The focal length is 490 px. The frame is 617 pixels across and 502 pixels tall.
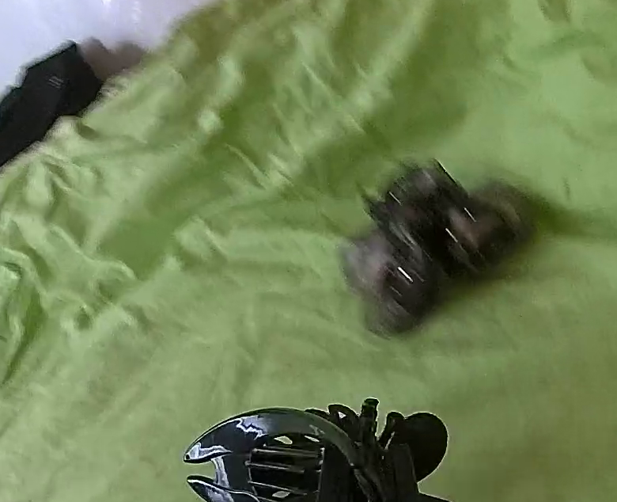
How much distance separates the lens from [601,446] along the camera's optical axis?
14.4cm

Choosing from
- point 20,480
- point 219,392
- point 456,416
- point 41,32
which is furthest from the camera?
point 41,32

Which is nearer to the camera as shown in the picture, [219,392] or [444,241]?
[444,241]

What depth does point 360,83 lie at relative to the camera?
337 mm

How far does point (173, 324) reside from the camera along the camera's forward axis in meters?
0.354

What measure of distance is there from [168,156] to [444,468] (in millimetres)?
319

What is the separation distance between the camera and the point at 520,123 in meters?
0.281

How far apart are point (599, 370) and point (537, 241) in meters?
0.090

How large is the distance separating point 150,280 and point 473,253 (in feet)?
0.879

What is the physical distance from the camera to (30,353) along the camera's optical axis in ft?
1.525

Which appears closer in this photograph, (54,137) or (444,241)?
(444,241)

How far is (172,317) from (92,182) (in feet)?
0.583

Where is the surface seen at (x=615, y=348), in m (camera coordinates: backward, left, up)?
(-0.171, -0.128, -0.037)

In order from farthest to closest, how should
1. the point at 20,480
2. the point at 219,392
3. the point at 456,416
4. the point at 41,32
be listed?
the point at 41,32, the point at 20,480, the point at 219,392, the point at 456,416

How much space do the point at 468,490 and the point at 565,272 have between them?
0.120m

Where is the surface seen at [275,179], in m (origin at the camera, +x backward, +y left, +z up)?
(-0.358, 0.025, 0.053)

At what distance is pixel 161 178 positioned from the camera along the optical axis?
387mm

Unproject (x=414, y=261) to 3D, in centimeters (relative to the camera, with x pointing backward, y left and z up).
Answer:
(-23.2, -5.1, -0.5)

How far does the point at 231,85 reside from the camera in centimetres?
36.7

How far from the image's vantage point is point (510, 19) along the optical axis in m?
0.297

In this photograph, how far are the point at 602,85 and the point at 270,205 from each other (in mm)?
237

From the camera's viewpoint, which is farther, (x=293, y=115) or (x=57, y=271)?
(x=57, y=271)

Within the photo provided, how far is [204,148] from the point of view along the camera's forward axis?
0.374 metres
